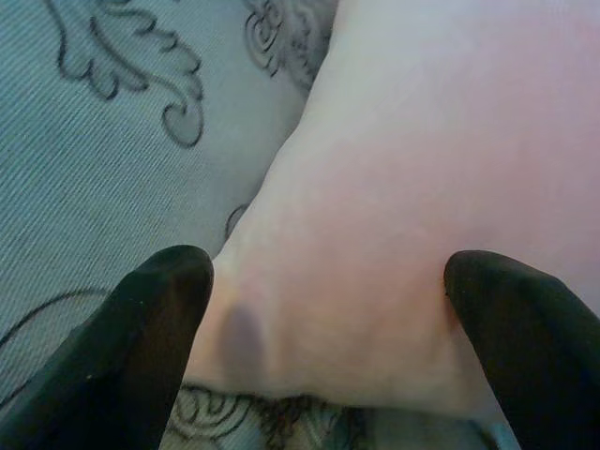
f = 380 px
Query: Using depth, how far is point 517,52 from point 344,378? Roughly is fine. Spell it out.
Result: Five inches.
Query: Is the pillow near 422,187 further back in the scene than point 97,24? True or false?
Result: False.
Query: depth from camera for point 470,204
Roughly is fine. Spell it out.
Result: Five inches.
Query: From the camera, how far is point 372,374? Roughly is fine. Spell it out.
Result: Five inches.
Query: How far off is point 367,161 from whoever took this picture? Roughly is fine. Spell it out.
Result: Five inches.
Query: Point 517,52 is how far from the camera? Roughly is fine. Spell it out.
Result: Five inches.
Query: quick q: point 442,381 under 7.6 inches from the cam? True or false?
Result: True.
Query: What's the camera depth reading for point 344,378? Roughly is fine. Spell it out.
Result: Five inches.
